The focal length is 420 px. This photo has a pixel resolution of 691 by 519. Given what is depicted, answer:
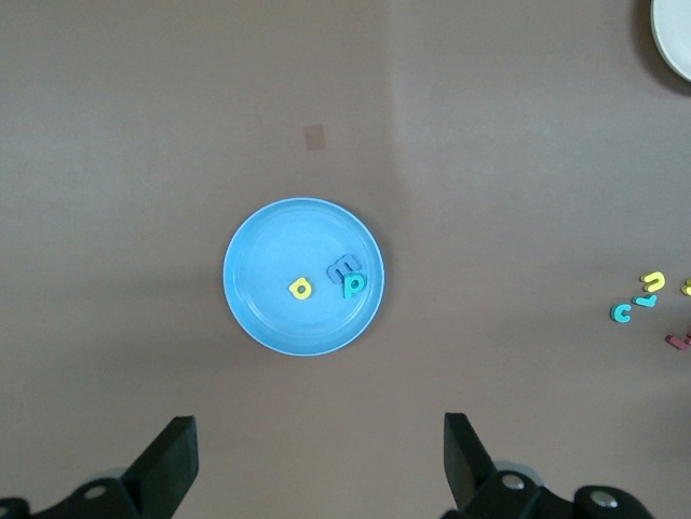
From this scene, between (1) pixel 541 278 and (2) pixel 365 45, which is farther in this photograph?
(1) pixel 541 278

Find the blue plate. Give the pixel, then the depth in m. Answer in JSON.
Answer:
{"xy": [259, 315], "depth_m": 0.537}

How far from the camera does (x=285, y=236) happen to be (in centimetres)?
52.6

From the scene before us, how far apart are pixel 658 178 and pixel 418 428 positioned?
0.448 metres

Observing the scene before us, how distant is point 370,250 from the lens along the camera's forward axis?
0.519 m

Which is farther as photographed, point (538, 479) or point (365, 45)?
point (538, 479)

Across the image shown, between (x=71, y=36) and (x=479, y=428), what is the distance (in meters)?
0.717

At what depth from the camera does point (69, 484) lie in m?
0.582

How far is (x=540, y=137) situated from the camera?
0.515m

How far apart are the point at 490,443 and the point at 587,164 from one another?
0.392 m

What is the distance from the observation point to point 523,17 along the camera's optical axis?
49.5 centimetres

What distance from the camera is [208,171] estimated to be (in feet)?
1.702

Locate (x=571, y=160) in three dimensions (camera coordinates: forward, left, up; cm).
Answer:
(52.0, -27.9, 12.9)

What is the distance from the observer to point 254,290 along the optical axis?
0.533 m

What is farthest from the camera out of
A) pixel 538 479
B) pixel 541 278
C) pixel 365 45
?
pixel 538 479

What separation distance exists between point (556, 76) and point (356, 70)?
24.3 cm

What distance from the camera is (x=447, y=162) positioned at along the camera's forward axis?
1.704 ft

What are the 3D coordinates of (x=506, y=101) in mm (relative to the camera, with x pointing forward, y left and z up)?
(509, -193, 199)
